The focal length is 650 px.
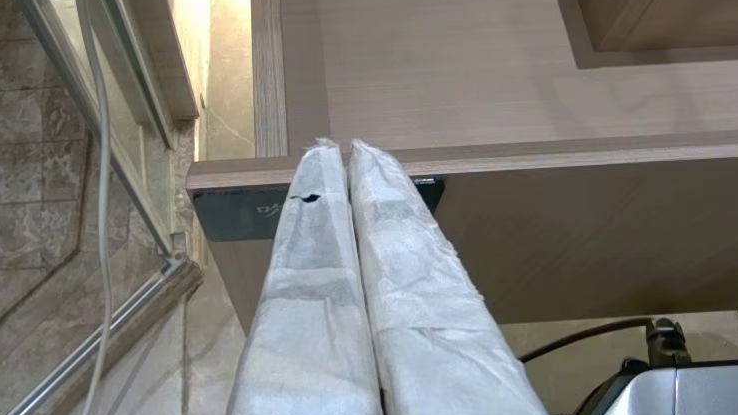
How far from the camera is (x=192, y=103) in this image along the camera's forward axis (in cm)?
63.3

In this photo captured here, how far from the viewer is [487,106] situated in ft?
1.614

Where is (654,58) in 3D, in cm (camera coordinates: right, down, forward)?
(21.7, -11.5, 52.5)

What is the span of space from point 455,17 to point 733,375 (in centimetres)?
31.3

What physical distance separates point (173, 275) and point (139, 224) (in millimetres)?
64

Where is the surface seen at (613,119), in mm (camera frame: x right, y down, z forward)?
(178, -65, 501)

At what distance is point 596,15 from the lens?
1.675ft

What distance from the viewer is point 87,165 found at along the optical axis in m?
0.634

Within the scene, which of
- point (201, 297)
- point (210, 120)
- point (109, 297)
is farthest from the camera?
point (210, 120)

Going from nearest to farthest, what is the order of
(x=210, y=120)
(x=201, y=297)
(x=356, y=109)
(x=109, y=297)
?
1. (x=356, y=109)
2. (x=109, y=297)
3. (x=201, y=297)
4. (x=210, y=120)

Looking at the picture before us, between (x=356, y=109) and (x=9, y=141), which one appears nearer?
(x=356, y=109)

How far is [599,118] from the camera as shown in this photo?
49.9 centimetres

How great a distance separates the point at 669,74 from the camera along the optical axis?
52.0cm

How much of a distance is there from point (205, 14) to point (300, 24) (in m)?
0.248

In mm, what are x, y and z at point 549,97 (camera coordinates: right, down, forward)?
(132, -82, 502)

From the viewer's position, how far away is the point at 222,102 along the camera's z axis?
2.304ft

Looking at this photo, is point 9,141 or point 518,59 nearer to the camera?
point 518,59

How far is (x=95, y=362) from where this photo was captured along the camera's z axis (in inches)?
21.35

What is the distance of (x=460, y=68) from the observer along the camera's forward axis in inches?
19.85

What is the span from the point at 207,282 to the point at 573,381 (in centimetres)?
35.1

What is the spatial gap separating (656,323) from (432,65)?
0.240 m

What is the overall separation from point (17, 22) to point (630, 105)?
64.0 centimetres

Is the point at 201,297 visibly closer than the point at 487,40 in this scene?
No
